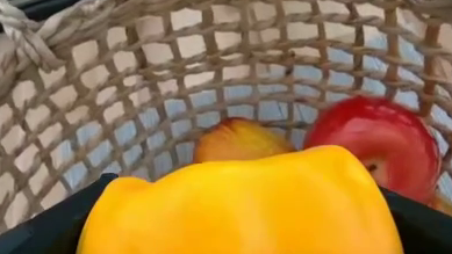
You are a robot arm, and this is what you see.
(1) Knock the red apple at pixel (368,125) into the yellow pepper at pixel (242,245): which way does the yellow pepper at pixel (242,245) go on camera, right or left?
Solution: left
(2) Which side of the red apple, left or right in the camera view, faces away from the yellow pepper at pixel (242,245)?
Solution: right
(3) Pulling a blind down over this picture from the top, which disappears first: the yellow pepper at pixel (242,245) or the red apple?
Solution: the red apple
